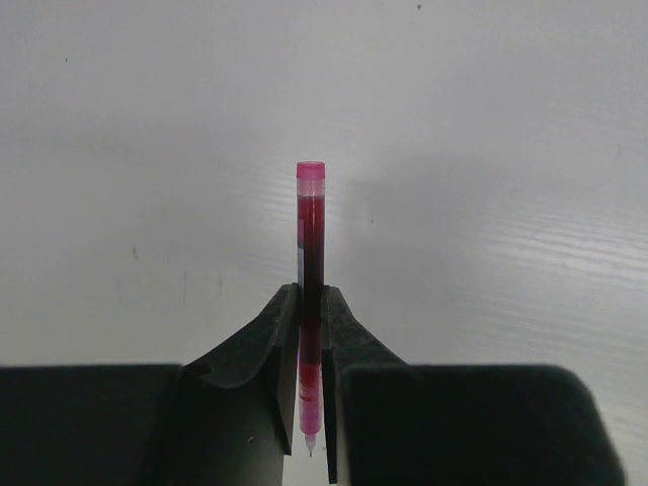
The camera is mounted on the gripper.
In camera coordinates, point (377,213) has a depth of 21 centimeters.
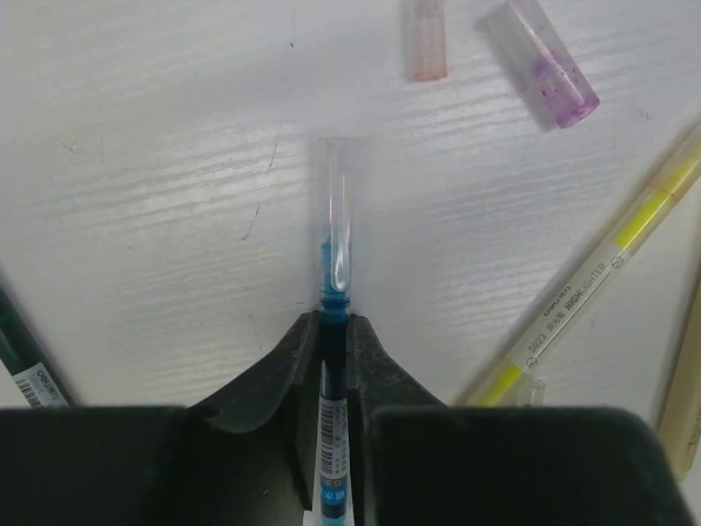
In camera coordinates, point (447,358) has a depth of 15 centimeters.
